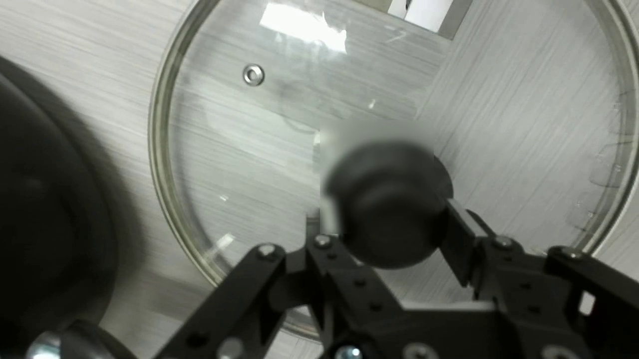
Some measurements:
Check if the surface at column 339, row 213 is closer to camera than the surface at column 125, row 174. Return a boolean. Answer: True
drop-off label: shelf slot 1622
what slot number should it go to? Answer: 1622
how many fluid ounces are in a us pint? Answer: there are 16 fluid ounces in a us pint.
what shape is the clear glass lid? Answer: round
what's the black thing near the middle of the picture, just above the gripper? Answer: a lid knob
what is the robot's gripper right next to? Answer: the black knob on the glass lid
